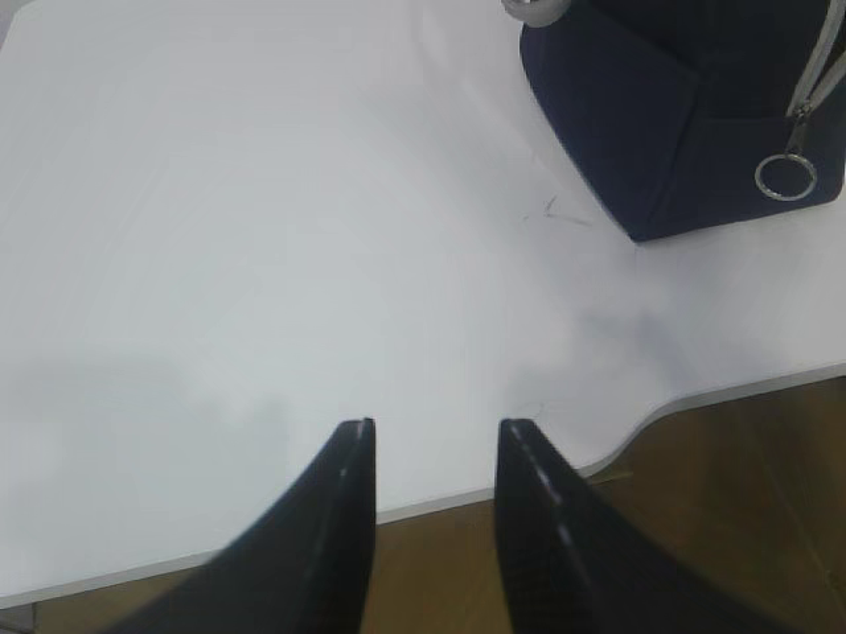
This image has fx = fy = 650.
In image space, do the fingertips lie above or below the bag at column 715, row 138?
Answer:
In the 2D image, the fingertips are below the bag at column 715, row 138.
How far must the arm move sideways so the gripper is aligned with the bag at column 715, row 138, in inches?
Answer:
Maybe 6.6 in right.
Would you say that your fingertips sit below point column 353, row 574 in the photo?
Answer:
No.
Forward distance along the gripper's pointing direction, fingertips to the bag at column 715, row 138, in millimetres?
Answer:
Still 293 mm.
